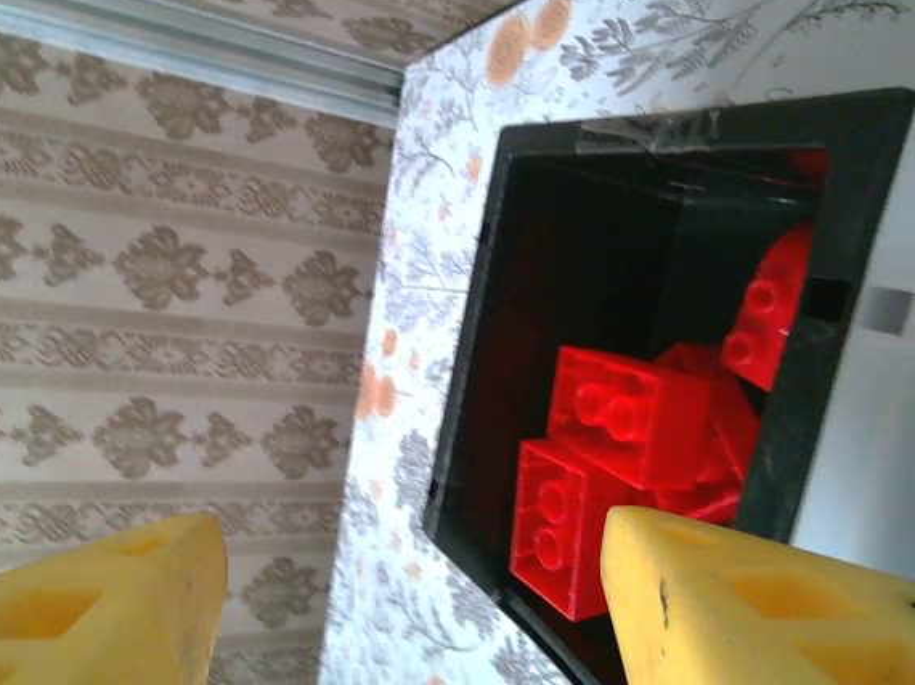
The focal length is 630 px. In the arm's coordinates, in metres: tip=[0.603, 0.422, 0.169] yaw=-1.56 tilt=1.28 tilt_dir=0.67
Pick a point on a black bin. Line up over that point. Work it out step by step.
Black bin: at (464, 397)
Going straight down, the gripper lands: right of the image
Offset right in the image ~ -0.084 m
Offset up in the image ~ 0.050 m
Image right, in the arm's axes = (cos(yaw), sin(yaw)) = (cos(-1.56), sin(-1.56)) = (0.011, -1.000)
Image up, in the arm's axes = (-sin(yaw), cos(yaw)) = (1.000, 0.011)
Move = offset right * image right + offset up * image up = -0.084 * (0.011, -1.000) + 0.050 * (1.000, 0.011) = (0.049, 0.085) m
New position = tip + move = (0.603, 0.422) + (0.049, 0.085) = (0.652, 0.507) m
Length of the move = sqrt(0.049**2 + 0.085**2) = 0.098 m
Lined up to begin with (within 0.02 m)? 0.098 >= 0.02, so no
